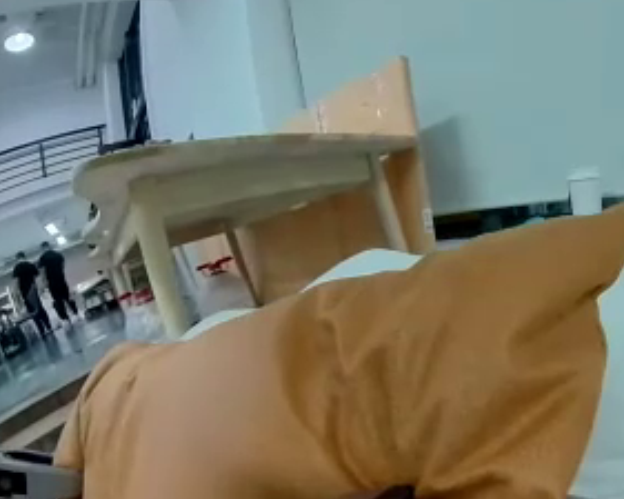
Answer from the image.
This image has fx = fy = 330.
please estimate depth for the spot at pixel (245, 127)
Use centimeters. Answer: 184.2 cm
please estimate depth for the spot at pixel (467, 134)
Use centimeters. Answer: 104.1 cm
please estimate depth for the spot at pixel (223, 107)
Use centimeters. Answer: 203.8 cm
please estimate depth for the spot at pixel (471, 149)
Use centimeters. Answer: 103.5 cm
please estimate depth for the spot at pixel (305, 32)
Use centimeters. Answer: 165.0 cm
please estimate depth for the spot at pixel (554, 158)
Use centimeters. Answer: 80.3 cm
